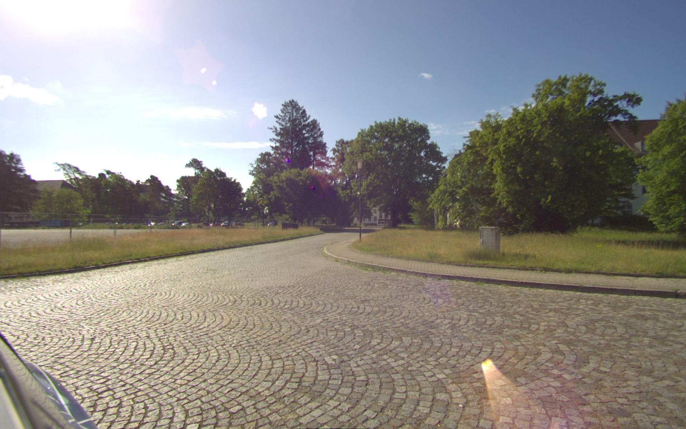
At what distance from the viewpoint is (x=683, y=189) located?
2906cm

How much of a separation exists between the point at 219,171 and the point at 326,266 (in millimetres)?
61674

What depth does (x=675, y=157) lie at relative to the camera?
3071 cm

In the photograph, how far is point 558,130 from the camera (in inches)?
974

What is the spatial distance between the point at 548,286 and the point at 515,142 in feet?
66.8

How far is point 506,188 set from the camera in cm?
2383

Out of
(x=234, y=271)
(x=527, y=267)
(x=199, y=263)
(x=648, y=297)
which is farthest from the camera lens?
(x=199, y=263)

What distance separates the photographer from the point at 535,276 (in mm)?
9602

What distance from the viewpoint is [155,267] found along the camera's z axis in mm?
13779

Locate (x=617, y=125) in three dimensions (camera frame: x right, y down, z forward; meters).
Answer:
(21.39, -6.53, 27.25)

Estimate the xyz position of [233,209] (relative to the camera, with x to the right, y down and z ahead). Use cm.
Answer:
(-2113, -77, 7232)

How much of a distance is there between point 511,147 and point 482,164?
4862 millimetres

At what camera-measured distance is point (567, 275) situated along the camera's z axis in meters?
9.48

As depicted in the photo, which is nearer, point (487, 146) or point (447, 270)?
point (447, 270)

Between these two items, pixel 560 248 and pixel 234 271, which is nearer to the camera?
pixel 234 271

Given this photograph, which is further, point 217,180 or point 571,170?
point 217,180

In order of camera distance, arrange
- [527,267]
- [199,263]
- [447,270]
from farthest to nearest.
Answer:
1. [199,263]
2. [447,270]
3. [527,267]

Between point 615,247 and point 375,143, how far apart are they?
5110cm

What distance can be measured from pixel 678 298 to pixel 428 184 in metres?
46.8

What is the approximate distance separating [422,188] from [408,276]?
141 ft

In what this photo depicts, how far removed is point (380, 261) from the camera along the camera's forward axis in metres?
14.5

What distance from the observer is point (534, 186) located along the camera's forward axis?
2779cm

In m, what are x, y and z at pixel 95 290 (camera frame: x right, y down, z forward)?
(-5.74, 1.78, 8.43)
